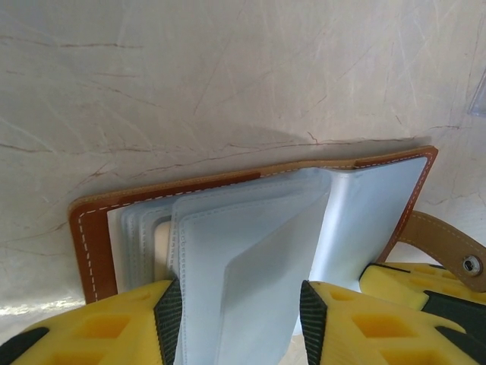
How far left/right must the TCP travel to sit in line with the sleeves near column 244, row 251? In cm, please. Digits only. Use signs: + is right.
0.1
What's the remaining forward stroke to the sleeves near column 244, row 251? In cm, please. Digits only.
1.4
